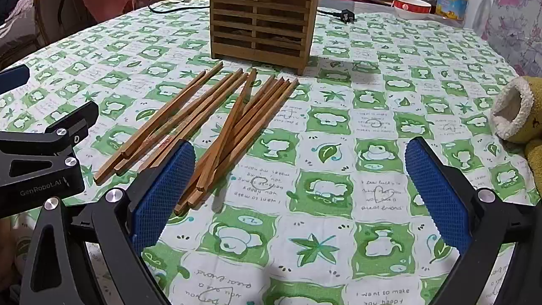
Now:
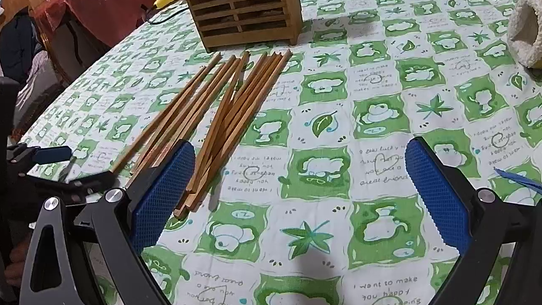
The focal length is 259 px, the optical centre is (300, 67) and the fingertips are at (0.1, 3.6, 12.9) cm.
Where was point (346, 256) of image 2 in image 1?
[350, 267]
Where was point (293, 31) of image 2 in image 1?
[303, 62]
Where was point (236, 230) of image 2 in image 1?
[243, 234]
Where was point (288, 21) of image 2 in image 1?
[302, 52]
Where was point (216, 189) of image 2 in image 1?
[221, 191]
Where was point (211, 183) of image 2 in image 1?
[216, 185]
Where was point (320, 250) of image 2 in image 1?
[327, 260]
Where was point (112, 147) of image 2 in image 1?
[101, 122]
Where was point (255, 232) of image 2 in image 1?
[263, 239]
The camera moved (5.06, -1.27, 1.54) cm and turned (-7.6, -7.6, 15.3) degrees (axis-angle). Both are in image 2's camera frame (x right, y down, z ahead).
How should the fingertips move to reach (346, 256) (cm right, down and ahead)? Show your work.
In image 1: (350, 267)
Lens distortion: too large to triangulate
Depth by eye ≈ 11.3 cm
Right of the camera ≈ 2.5 cm
Down from the camera ≈ 10.4 cm
From the fingertips = (right, down, depth) − fingertips = (2.5, 10.4, 11.3) − (0.1, 3.6, 12.9) = (2.4, 6.8, -1.6) cm
Between the fingers? no
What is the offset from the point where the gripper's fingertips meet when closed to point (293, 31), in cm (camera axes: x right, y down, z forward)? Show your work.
In image 1: (303, 62)
Lens distortion: small
With the camera's turn undone = (303, 62) rotated by (7.6, 7.6, -15.3) degrees = (331, 22)
Shift in x = 331 − 293 = 38 px
Pixels from centre = 331 − 300 = 31 px
Depth = (focal length × move right − pixels from centre × move ahead) ÷ shift = (259 × 5.06 − 31 × 1.54) ÷ 38 = (1310.54 − 47.74) ÷ 38 = 1262.8 ÷ 38 = 33.2 cm
Right of the camera = (x − centre x) × depth ÷ focal length = (293 − 300) × 33.2 ÷ 259 = -0.9 cm
Down from the camera = (y − centre y) × depth ÷ focal length = (31 − 67) × 33.2 ÷ 259 = -4.6 cm
From the fingertips = (right, down, depth) − fingertips = (-0.9, -4.6, 33.2) − (0.1, 3.6, 12.9) = (-1.0, -8.2, 20.3) cm
Between the fingers? no
